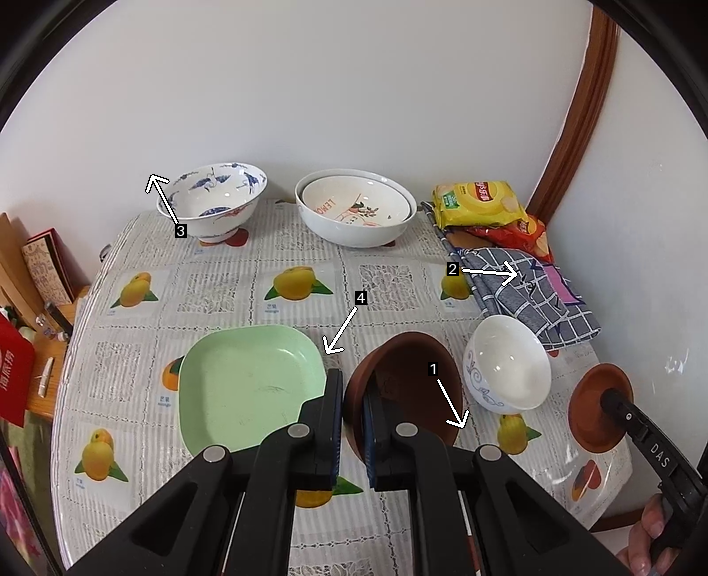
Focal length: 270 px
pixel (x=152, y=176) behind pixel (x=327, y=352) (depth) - 7.9 centimetres
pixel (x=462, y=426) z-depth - 27.2 centimetres
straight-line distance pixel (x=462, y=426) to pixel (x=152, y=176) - 66.0 centimetres
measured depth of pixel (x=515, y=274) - 39.6 centimetres
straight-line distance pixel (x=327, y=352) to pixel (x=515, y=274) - 33.6 centimetres
